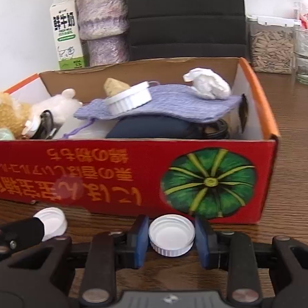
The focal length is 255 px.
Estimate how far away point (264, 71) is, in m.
0.513
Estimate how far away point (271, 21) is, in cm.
43.7
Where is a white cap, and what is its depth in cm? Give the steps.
Location: (171, 235)
Edges: (172, 214), (172, 257)
Apparent span = 257 - 214 = 43 px
Actual span ~ 2.2 cm
Depth = focal length * actual span / apparent span = 255 * 2.2 / 43 = 13.0 cm
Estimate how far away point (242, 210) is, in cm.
16.5
